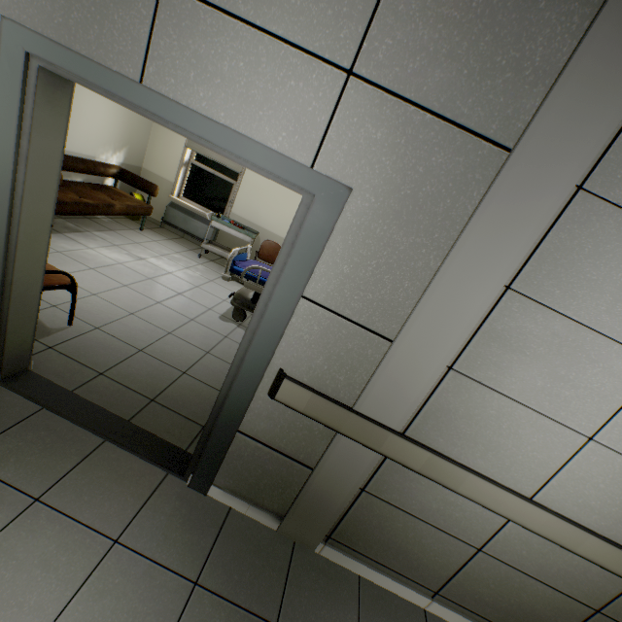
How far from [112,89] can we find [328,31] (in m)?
1.05

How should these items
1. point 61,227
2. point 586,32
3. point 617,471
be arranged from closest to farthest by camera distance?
1. point 586,32
2. point 617,471
3. point 61,227

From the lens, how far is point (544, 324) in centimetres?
150

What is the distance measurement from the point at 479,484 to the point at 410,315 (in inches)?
42.4

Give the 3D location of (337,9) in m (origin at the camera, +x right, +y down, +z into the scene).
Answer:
(0.11, -1.25, 1.29)

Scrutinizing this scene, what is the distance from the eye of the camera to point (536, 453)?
1.70 meters

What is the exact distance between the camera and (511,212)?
4.50 ft

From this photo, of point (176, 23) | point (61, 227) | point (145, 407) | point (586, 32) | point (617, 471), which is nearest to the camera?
point (586, 32)

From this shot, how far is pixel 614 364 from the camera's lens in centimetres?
150

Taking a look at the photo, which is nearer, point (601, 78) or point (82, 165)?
point (601, 78)

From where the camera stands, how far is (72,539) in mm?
1653

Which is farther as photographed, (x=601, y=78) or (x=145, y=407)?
(x=145, y=407)

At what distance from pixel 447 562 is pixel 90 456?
244cm

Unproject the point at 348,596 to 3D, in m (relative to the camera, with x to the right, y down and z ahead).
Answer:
(0.24, 1.83, 2.00)

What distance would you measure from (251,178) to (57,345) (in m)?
4.82

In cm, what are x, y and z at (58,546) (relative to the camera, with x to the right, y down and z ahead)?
(-130, 122, 161)

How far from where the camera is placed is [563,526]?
1.75 m

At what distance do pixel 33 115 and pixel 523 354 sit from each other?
2.80 m

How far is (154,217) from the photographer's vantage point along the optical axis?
22.8 feet

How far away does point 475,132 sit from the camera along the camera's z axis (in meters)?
1.33

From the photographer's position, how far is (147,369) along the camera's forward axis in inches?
117

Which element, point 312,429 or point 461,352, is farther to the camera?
point 312,429

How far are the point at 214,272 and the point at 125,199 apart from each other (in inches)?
78.8
